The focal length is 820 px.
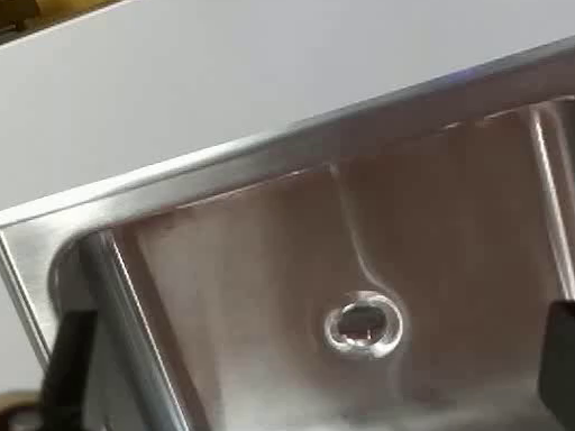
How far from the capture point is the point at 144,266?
70.4cm

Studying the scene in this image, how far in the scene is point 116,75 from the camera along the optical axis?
0.56m

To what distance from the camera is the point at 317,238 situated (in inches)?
27.38

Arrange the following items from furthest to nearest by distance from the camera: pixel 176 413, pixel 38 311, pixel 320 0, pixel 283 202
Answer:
pixel 176 413, pixel 283 202, pixel 38 311, pixel 320 0

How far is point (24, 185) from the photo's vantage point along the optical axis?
584mm

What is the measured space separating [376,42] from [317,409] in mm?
355

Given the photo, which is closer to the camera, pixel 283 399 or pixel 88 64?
pixel 88 64

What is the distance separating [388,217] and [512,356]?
0.540 feet

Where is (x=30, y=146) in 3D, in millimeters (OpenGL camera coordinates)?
(-185, 50, -575)

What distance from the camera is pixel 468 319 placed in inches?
28.17

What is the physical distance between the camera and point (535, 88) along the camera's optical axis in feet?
1.82

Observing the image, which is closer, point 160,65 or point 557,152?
point 160,65

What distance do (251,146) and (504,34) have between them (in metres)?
0.17

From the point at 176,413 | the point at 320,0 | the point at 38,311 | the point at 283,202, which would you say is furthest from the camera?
the point at 176,413

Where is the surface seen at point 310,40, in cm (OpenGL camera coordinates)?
(1.4, 11.4, -54.9)

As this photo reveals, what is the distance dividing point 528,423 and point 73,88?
466mm

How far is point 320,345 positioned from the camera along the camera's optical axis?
0.73m

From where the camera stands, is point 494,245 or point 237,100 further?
point 494,245

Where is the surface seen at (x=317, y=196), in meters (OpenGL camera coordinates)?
(0.023, 0.015, -0.681)

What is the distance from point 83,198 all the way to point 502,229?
33.3 centimetres

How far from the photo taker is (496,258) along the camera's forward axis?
69.5cm

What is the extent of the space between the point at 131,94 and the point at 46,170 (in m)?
0.09

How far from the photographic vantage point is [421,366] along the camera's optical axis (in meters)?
0.73
